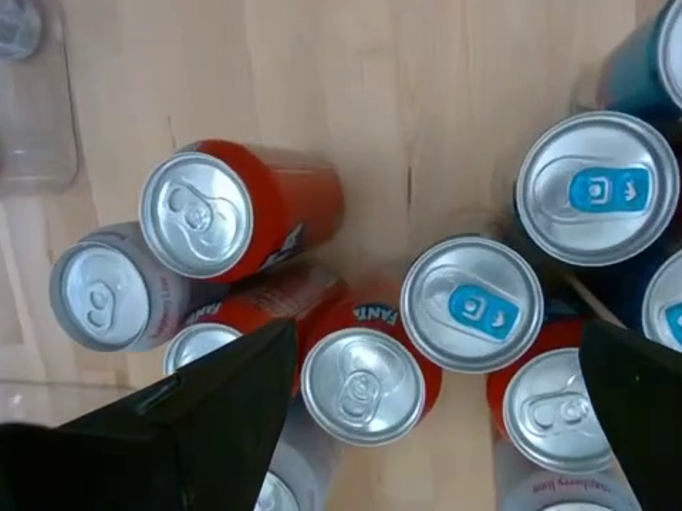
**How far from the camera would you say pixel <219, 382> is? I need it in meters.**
0.074 m.

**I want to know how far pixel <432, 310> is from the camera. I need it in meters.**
0.168 m.

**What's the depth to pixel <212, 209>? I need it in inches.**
7.8 in.

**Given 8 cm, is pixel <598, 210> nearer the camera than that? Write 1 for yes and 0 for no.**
0

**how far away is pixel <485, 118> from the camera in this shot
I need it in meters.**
0.273 m.

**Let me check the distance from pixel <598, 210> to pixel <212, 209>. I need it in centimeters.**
14.9 cm.

